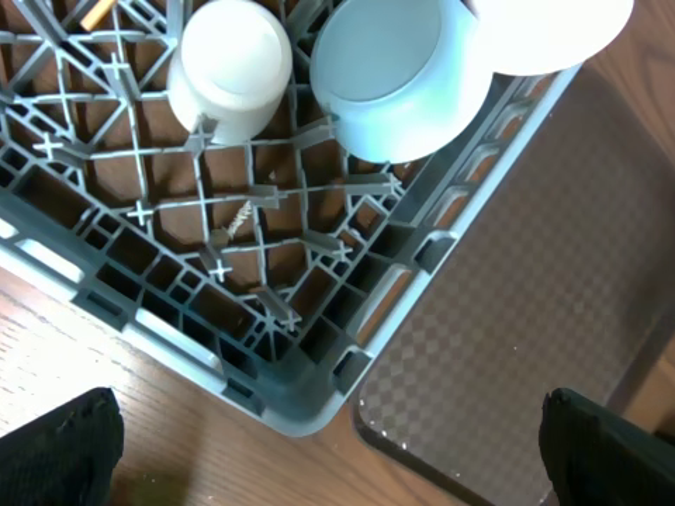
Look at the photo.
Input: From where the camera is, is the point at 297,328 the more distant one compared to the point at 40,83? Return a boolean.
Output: True
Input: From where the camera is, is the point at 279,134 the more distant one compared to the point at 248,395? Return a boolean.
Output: True
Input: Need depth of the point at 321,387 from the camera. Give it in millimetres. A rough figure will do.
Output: 303mm.
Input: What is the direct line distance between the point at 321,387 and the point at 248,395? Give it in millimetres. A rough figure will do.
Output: Just about 52mm.
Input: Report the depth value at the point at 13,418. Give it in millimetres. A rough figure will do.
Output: Approximately 311mm.
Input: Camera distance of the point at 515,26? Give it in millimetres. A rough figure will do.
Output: Maybe 301mm.
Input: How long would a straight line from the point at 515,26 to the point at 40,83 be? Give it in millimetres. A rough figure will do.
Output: 310mm or so.
